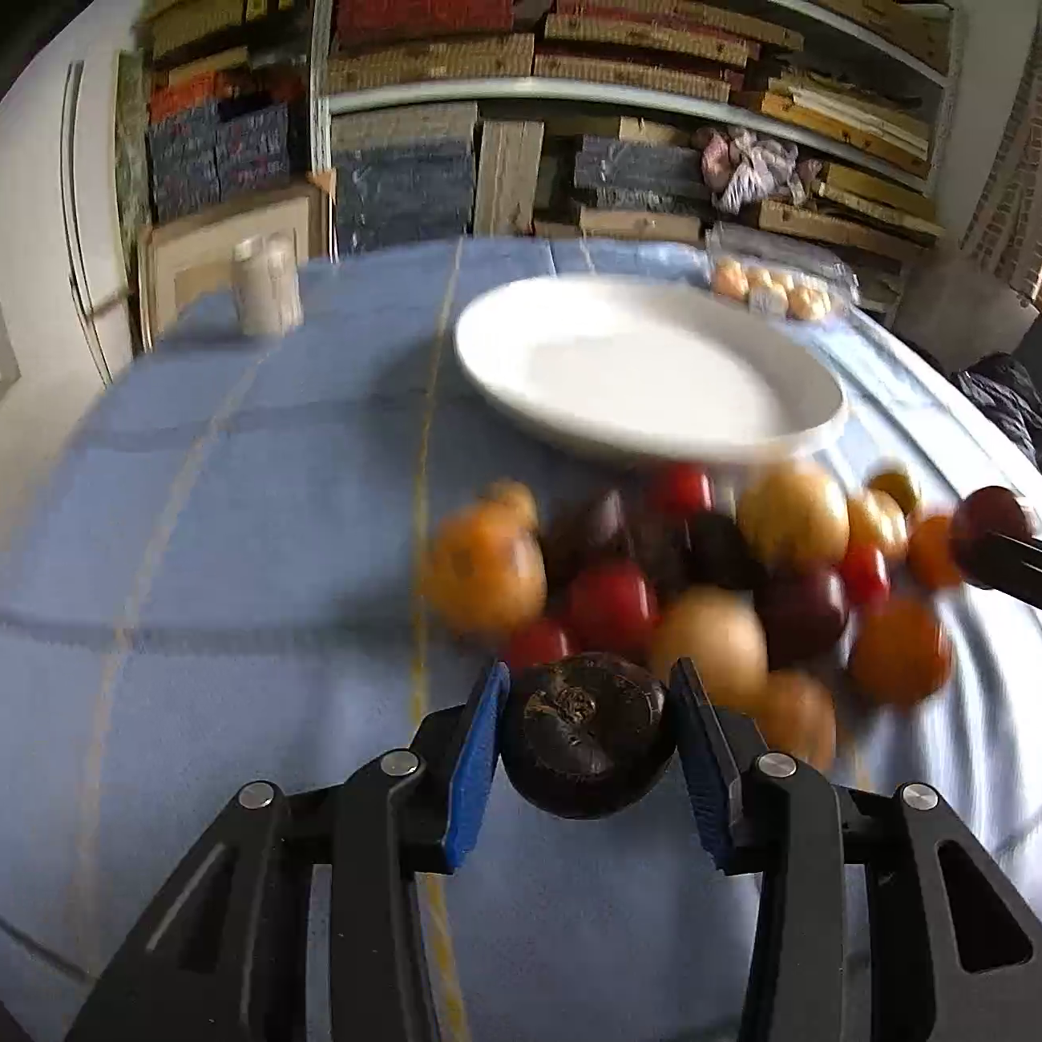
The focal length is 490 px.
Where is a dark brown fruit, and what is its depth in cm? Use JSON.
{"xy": [585, 736], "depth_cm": 9.9}
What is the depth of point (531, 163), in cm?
103.5
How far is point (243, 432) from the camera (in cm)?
25.1
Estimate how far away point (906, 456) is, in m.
0.307
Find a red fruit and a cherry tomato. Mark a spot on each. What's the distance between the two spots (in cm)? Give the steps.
Red fruit: at (683, 486), depth ≈ 21.1 cm
Cherry tomato: at (611, 613), depth ≈ 15.8 cm
Offset in the image plane ≈ 5.8 cm
Depth offset = 21.1 − 15.8 = 5.3 cm
Distance = √(offset in the image plane² + depth offset²) = √(5.8² + 5.3²) = 7.9 cm
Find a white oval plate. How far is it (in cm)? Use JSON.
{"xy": [607, 367], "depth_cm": 31.7}
